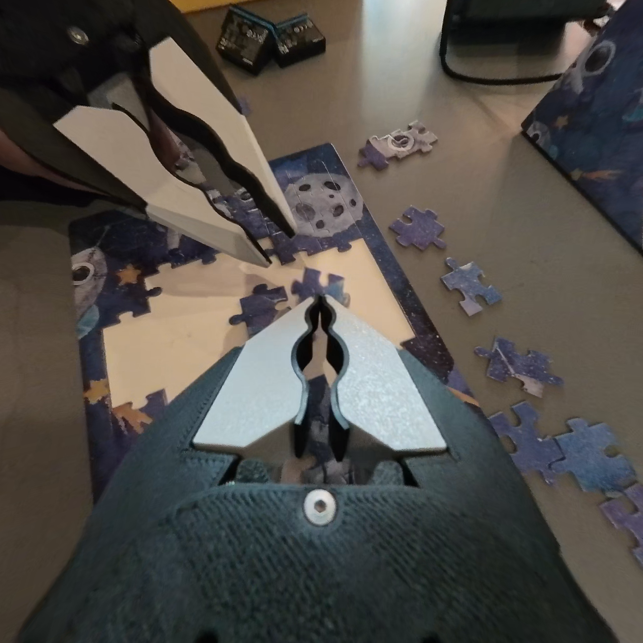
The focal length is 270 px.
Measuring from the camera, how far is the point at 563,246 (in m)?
0.191

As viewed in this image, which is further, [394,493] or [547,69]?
[547,69]

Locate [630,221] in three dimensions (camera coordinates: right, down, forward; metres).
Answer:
(0.213, -0.069, 0.186)

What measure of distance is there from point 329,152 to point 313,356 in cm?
17.3

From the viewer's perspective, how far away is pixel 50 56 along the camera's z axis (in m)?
0.104

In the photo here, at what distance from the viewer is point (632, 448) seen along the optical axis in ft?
0.485

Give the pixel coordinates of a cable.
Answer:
[488, 82]

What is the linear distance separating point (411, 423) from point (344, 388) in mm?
20

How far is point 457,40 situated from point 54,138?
1.187 feet

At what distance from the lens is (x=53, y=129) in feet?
0.355

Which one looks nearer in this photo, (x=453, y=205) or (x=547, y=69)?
(x=453, y=205)

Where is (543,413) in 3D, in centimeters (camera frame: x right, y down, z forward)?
(12.8, 5.3, 15.6)

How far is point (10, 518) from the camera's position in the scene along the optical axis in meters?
0.143

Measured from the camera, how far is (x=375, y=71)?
26.0 centimetres

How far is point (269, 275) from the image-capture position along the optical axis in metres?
0.189

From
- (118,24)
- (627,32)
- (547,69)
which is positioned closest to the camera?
(118,24)

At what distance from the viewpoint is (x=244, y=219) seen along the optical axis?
0.671 ft

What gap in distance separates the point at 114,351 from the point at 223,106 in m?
0.156
